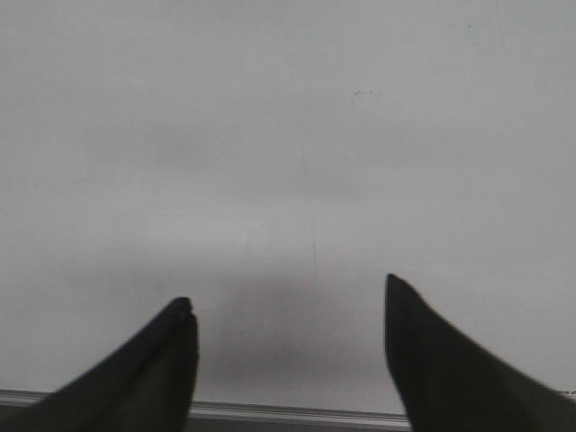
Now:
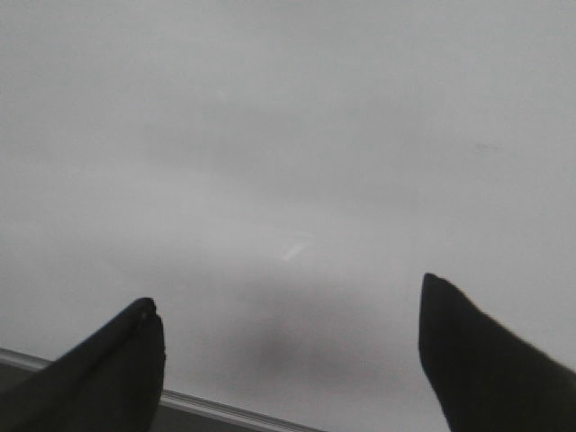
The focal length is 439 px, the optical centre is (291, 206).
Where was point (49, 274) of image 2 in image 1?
out of view
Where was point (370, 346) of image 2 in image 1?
[301, 315]
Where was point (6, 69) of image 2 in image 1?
out of view
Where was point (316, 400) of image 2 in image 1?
[259, 379]
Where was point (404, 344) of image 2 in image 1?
[334, 306]
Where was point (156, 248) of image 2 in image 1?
[56, 250]
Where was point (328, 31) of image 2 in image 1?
out of view
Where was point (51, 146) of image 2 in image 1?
out of view
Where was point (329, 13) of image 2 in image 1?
out of view
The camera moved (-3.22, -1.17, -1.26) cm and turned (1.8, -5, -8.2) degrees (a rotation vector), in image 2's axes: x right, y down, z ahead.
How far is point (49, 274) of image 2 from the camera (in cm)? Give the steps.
Match in image 1: out of view, so can't triangulate
Depth ≈ 33.0 cm
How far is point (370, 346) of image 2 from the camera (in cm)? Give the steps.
Match in image 1: (301, 315)
Lens distortion: small
With the camera's turn undone = (301, 315) rotated by (-1.8, 5, 8.2) degrees = (323, 333)
Disparity in x = 323 - 370 = -47 px
Pixels from centre = 323 - 291 = 32 px
Depth = (focal length * move right - pixels from centre * move ahead) / disparity = (439 * (-3.22) - 32 * (-1.26)) / (-47) = (-1413.58 - (-40.32)) / (-47) = -1373.26 / (-47) = 29.2 cm
